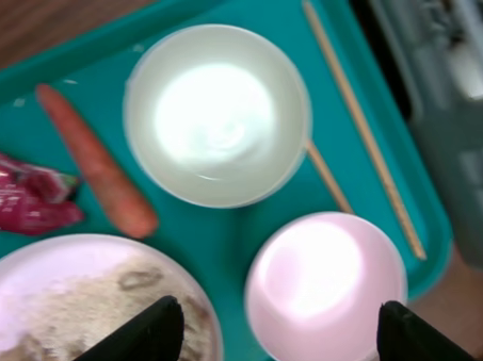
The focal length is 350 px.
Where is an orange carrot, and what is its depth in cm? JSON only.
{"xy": [129, 212], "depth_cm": 24.0}
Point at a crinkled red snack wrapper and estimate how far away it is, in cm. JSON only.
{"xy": [1, 193], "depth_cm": 22.8}
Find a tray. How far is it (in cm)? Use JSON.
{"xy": [210, 239], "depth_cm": 27.7}
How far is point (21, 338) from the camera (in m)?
0.248
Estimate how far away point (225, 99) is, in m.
0.264
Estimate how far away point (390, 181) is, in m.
0.302
